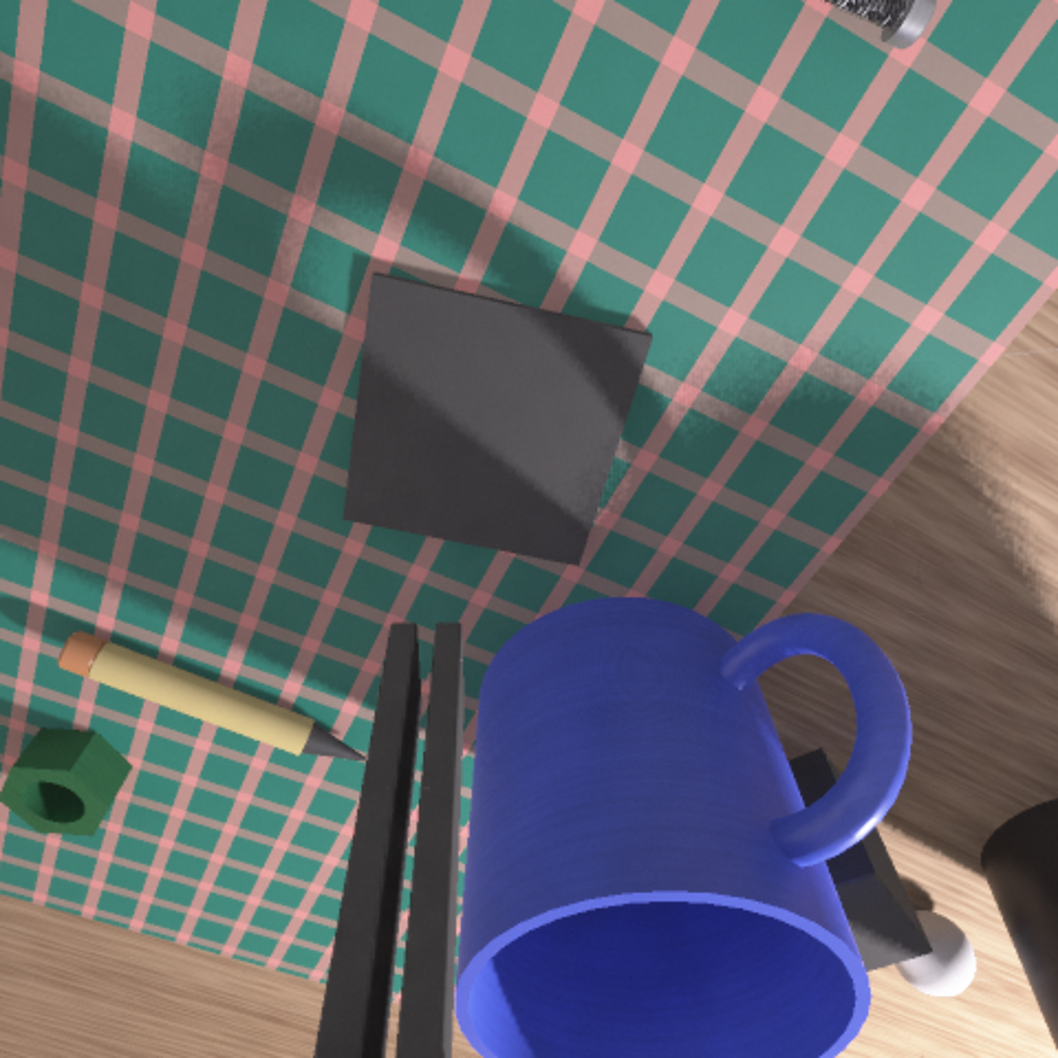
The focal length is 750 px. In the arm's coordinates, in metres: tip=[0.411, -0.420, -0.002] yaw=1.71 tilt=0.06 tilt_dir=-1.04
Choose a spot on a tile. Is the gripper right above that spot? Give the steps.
Tile: at (488, 419)
Going straight down, the gripper lands at: (462, 469)
Error right in the image ≈ 0.006 m
Error up in the image ≈ 0.013 m
Image right, in the arm's axes = (cos(yaw), sin(yaw)) = (cos(1.71), sin(1.71)) = (-0.139, 0.990)
Image up, in the arm's axes = (-sin(yaw), cos(yaw)) = (-0.990, -0.139)
Move = error right · image right + error up · image up = 0.006 · (-0.139, 0.990) + 0.013 · (-0.990, -0.139) = (-0.014, 0.004) m
Goal = tip + move = (0.411, -0.420) + (-0.014, 0.004) = (0.397, -0.416) m
Length of the move = √((-0.014)² + 0.004²) = 0.015 m
Lined up (within 0.02 m)? 0.015 < 0.02, so yes
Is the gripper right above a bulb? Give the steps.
Bulb: at (944, 959)
Going straight down, the gripper lands at: (462, 469)
Error right in the image ≈ 0.168 m
Error up in the image ≈ -0.178 m
Image right, in the arm's axes = (cos(yaw), sin(yaw)) = (cos(1.71), sin(1.71)) = (-0.139, 0.990)
Image up, in the arm's axes = (-sin(yaw), cos(yaw)) = (-0.990, -0.139)
Move = error right · image right + error up · image up = 0.168 · (-0.139, 0.990) + (-0.178) · (-0.990, -0.139) = (0.153, 0.191) m
Goal = tip + move = (0.411, -0.420) + (0.153, 0.191) = (0.564, -0.229) m
Length of the move = √(0.153² + 0.191²) = 0.245 m
Lined up (within 0.02 m)? 0.245 ≥ 0.02, so no
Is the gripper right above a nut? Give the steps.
Nut: at (71, 768)
Going straight down, the gripper lands at: (462, 469)
Error right in the image ≈ -0.125 m
Error up in the image ≈ -0.103 m
Image right, in the arm's axes = (cos(yaw), sin(yaw)) = (cos(1.71), sin(1.71)) = (-0.139, 0.990)
Image up, in the arm's axes = (-sin(yaw), cos(yaw)) = (-0.990, -0.139)
Move = error right · image right + error up · image up = -0.125 · (-0.139, 0.990) + (-0.103) · (-0.990, -0.139) = (0.119, -0.109) m
Goal = tip + move = (0.411, -0.420) + (0.119, -0.109) = (0.530, -0.529) m
Length of the move = √(0.119² + (-0.109)²) = 0.161 m
Lined up (within 0.02 m)? 0.161 ≥ 0.02, so no
